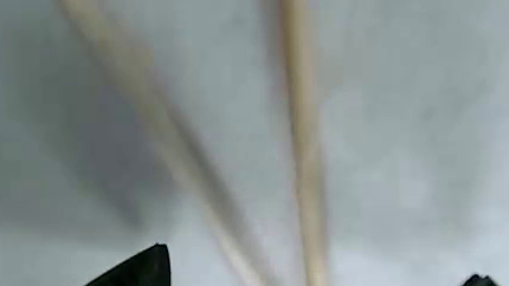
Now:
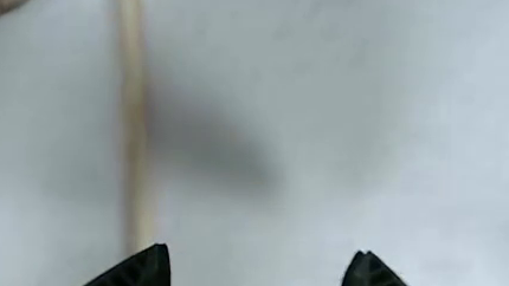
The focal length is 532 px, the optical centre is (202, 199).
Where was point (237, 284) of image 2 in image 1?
out of view
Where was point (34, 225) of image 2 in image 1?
out of view
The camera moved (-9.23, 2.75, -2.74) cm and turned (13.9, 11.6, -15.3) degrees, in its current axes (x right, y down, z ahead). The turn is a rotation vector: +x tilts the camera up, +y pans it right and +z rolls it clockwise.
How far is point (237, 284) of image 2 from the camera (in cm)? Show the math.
Match in image 1: out of view, so can't triangulate
Estimated depth ≈ 14.7 cm
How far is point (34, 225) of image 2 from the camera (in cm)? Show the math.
Match in image 1: out of view, so can't triangulate
Estimated depth ≈ 14.1 cm
